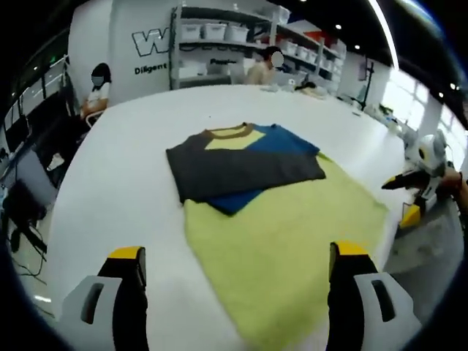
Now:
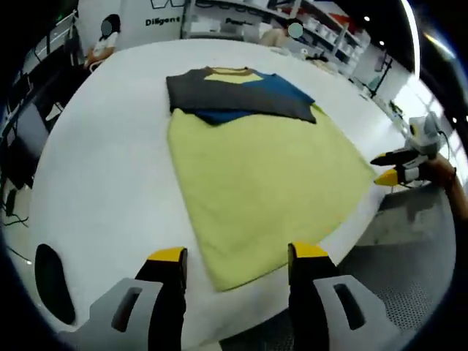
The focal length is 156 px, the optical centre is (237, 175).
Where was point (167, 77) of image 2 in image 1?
[167, 151]
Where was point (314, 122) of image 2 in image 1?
[324, 177]
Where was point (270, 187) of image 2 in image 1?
[296, 270]
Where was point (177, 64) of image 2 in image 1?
[173, 128]
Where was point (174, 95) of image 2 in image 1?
[180, 179]
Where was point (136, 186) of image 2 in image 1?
[170, 292]
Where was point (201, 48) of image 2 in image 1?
[193, 102]
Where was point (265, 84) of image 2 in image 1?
[268, 142]
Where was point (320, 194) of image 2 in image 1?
hidden
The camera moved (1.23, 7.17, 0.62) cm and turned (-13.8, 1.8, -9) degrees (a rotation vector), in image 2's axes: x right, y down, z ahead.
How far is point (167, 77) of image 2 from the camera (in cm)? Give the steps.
Same point in image 1: (167, 151)
Lens distortion: too large to triangulate
Estimated depth ≈ 27.2 cm
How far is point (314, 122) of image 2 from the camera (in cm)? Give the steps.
Same point in image 1: (324, 177)
Lens distortion: too large to triangulate
Estimated depth ≈ 28.4 cm
